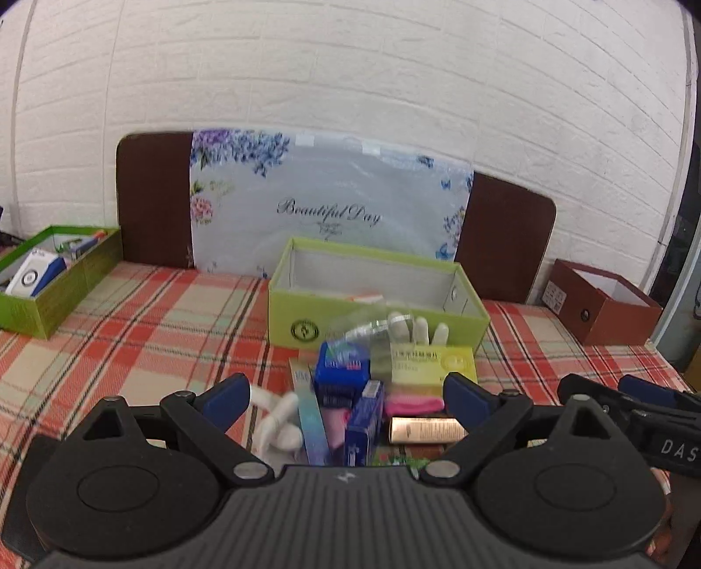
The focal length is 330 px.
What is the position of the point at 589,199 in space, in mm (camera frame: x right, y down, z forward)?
(541, -214, 548)

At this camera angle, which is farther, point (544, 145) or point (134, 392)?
point (544, 145)

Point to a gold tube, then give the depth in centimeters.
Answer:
(427, 429), 29.2 centimeters

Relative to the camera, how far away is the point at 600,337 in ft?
1.636

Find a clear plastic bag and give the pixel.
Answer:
[364,324]

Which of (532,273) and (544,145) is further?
(532,273)

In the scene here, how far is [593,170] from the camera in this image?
1.688ft

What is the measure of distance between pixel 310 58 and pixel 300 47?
0.026 meters

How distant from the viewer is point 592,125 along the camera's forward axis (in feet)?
1.523

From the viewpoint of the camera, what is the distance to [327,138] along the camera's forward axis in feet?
1.557

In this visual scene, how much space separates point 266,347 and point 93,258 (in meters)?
0.347

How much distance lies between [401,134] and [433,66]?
0.138 meters

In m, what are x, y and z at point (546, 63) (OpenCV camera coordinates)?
(0.380, -0.441, 0.408)

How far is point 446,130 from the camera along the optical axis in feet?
1.589

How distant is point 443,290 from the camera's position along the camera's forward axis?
0.530m

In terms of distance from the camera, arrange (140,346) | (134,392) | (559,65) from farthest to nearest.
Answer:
(559,65), (140,346), (134,392)

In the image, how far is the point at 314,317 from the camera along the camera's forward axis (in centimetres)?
38.1

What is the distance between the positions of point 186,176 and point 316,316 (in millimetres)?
336

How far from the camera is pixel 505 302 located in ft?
1.997

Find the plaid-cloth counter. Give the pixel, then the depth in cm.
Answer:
(145, 350), 35.2 cm
